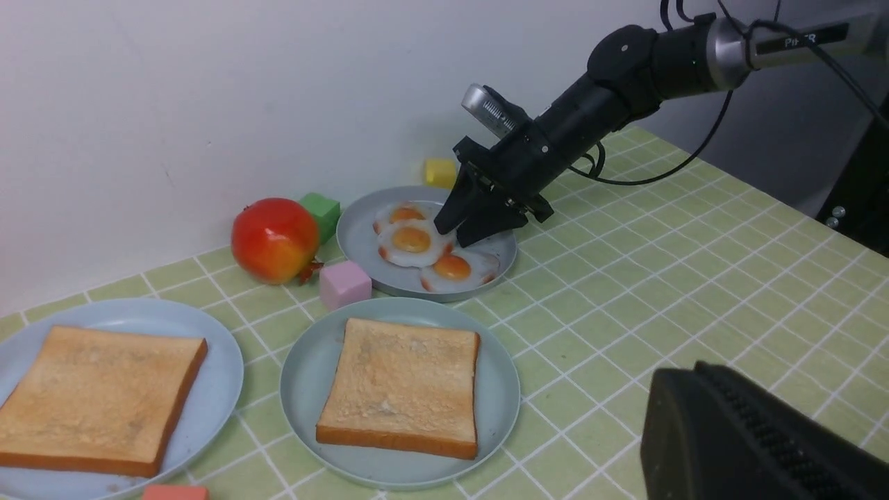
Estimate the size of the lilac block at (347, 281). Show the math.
Physical span ~ 4.5 cm
Edges: (320, 291), (367, 275)
Span in the image = sqrt((367 - 320)**2 + (291 - 275)**2) = 50 px
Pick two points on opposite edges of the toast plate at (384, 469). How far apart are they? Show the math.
Physical span ~ 19.2 cm
Edges: (280, 393), (520, 393)
Span in the image = 520 - 280 = 240 px
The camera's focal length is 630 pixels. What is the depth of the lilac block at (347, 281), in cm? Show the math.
Distance from the camera = focal length * physical span / span in the image = 630 * 4.5 / 50 = 56.7 cm
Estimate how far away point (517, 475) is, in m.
0.48
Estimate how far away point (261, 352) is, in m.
0.53
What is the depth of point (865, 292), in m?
0.68
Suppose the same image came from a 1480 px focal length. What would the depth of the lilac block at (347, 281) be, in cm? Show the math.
Distance from the camera = focal length * physical span / span in the image = 1480 * 4.5 / 50 = 133.2 cm
